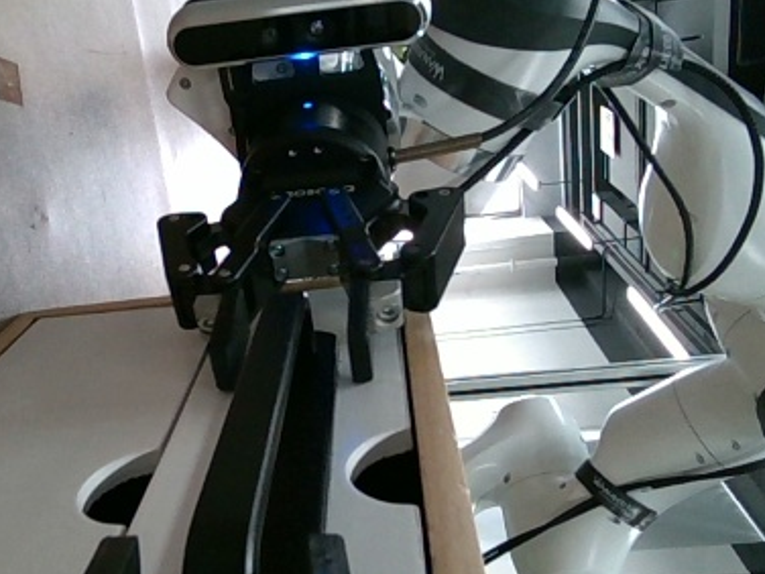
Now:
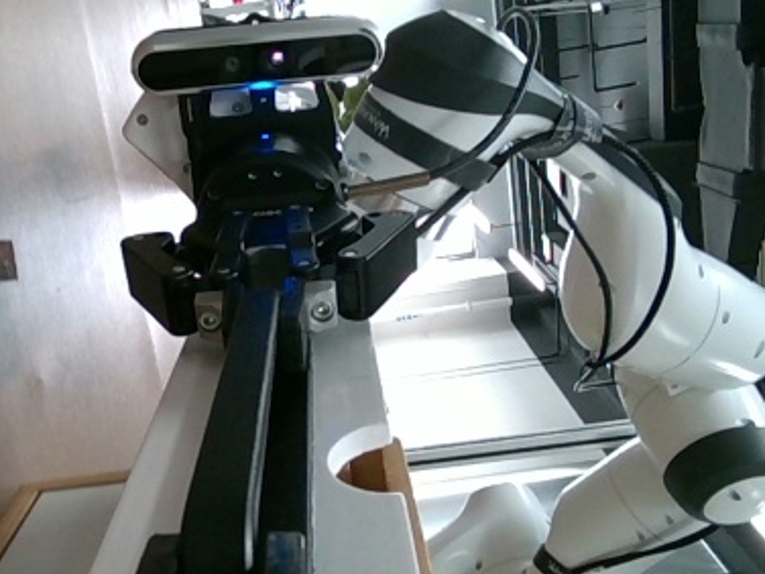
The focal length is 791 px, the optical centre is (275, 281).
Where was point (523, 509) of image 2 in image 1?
[559, 427]
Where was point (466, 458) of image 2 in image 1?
[501, 392]
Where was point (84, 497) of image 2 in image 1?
[83, 326]
